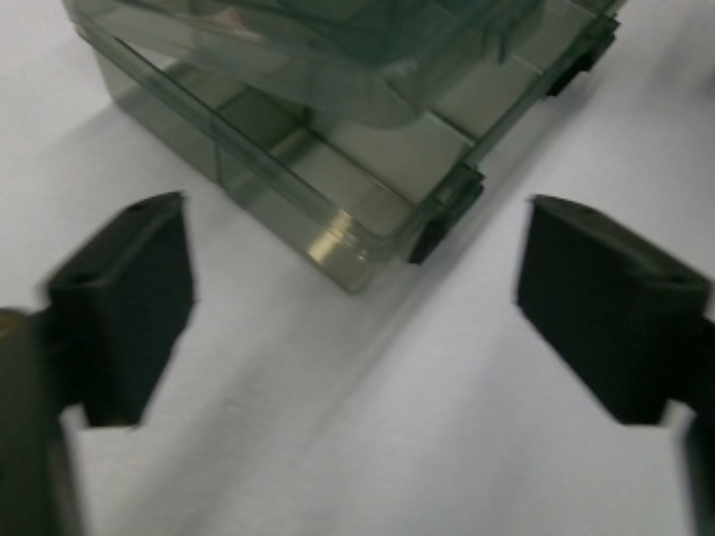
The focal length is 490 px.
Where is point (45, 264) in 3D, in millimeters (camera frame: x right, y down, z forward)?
(-101, -1, 151)

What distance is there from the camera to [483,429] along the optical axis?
153 millimetres

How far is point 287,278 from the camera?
0.165 m

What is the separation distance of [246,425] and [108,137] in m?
0.121

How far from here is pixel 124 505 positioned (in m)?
0.125

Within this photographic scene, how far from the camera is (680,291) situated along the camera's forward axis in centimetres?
7.6

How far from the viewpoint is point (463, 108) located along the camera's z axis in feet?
0.671

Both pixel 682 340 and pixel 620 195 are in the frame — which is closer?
pixel 682 340

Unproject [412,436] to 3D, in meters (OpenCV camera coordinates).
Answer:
(0.016, 0.051, 0.148)

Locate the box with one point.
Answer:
(347, 123)

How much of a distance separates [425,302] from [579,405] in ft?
0.196

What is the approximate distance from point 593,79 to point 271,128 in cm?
16.9

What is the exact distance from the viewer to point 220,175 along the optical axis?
16.7 centimetres

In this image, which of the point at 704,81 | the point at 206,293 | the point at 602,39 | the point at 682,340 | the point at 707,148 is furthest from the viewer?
the point at 704,81

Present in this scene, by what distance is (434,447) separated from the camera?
0.484 feet

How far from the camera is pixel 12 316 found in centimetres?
7.0

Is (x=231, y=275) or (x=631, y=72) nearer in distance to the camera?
(x=231, y=275)
